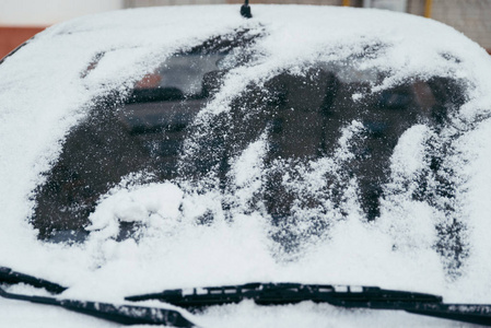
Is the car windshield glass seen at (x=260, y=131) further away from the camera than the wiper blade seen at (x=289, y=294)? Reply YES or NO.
YES.
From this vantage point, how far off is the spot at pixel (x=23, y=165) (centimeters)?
Approx. 161.8 cm.
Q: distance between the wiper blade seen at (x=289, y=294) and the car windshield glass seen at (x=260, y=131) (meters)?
Approx. 0.444 m.
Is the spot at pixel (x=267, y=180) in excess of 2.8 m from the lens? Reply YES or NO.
NO.
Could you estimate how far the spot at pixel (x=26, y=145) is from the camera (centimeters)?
Approx. 166.2 cm.
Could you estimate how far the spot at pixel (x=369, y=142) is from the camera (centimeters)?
Approx. 166.1 cm.
